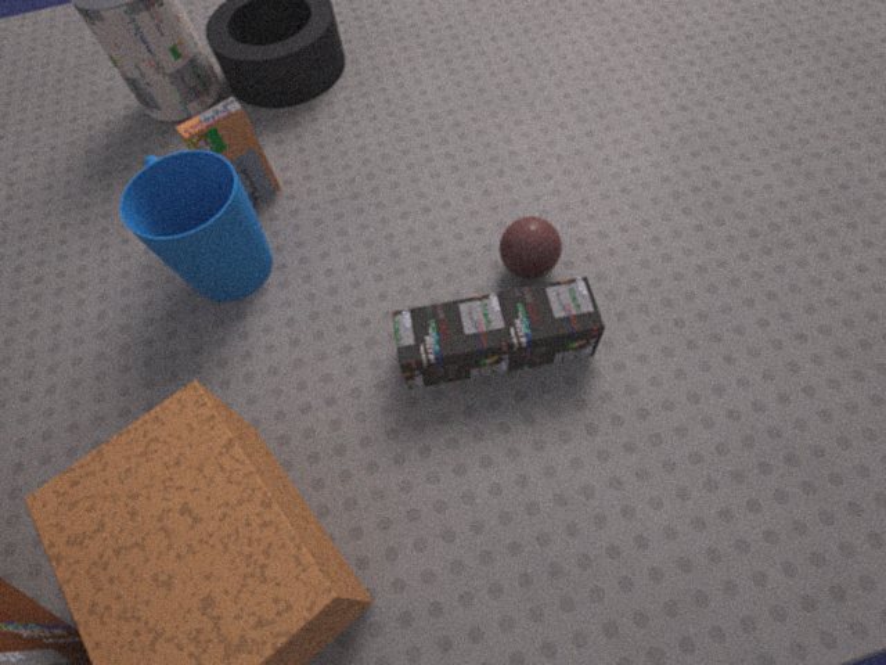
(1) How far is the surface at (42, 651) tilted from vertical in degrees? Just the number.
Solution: 0
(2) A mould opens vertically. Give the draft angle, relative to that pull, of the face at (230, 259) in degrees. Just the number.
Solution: 4
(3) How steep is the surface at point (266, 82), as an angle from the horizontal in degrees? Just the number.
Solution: 90
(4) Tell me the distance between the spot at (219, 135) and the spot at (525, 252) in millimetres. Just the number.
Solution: 228
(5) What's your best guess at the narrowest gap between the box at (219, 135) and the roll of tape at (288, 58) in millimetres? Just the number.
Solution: 89
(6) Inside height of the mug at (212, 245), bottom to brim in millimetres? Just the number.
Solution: 78
